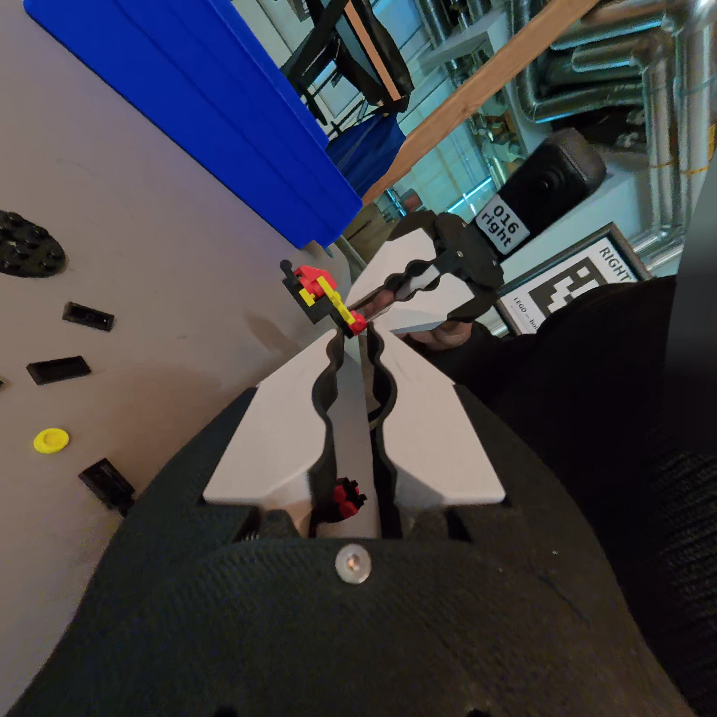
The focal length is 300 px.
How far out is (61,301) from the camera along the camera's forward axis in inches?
5.01

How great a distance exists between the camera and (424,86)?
473.3cm

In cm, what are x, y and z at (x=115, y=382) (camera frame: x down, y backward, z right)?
(1.0, -12.8, -10.3)

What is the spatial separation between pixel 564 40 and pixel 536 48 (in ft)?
1.345

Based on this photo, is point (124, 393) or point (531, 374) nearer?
point (124, 393)

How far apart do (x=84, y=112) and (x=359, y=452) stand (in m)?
0.310

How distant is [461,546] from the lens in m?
0.053

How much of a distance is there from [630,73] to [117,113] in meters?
3.454

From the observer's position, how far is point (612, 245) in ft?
2.319

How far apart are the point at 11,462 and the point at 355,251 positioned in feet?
15.612

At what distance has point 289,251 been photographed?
365 mm

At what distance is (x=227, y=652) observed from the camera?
0.135ft

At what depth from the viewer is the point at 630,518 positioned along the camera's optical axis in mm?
174

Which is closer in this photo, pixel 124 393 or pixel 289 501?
pixel 289 501

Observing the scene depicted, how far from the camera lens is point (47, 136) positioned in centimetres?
16.7

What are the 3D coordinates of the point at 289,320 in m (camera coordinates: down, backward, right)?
(-0.035, -0.277, -0.063)

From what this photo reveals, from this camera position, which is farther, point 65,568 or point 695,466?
point 695,466

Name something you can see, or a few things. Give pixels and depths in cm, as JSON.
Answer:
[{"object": "assembly", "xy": [322, 297], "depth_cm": 13.8}]
